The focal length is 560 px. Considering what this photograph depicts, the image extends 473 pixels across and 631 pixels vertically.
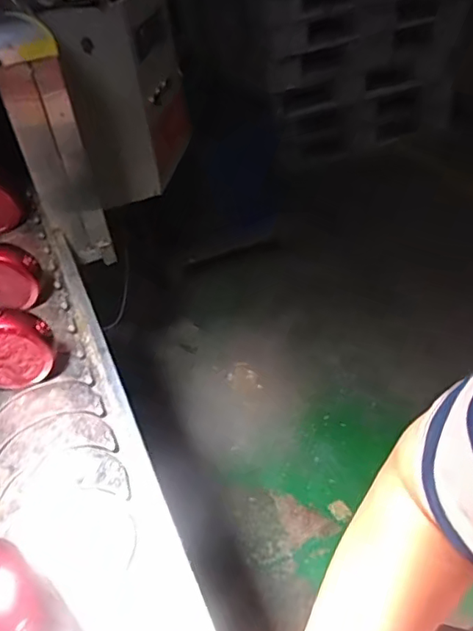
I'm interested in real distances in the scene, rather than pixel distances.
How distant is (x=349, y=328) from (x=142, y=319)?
72.2 cm

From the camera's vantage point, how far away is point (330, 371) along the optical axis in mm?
1943

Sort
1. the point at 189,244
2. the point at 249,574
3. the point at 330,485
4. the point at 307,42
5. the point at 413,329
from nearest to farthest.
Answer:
the point at 249,574
the point at 330,485
the point at 413,329
the point at 189,244
the point at 307,42

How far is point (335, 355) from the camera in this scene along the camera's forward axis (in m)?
1.929

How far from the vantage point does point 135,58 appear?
1.423 meters

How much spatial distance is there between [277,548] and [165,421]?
0.511 meters

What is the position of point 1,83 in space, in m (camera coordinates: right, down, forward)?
(-0.440, -0.435, 1.083)

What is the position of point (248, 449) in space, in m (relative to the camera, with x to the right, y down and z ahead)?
(0.037, 0.403, 1.664)

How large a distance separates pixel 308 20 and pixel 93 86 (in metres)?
1.420

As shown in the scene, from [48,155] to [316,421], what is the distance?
40.72 inches

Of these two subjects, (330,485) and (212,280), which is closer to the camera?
(330,485)

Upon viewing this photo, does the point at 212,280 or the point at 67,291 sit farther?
the point at 212,280

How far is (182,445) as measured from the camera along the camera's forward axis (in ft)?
5.405

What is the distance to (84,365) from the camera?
3.179 feet

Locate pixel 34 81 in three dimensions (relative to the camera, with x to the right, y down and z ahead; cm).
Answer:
(-38.4, -44.6, 109.9)

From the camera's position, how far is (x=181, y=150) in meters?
1.667

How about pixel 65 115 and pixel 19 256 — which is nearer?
pixel 19 256

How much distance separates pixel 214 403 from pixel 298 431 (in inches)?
11.09

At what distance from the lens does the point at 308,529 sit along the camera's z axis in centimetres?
139.5

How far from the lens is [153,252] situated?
2.211 metres

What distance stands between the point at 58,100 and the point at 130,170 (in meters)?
0.468

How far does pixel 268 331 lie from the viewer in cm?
202.8

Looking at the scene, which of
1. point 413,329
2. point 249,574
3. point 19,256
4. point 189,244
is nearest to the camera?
point 19,256
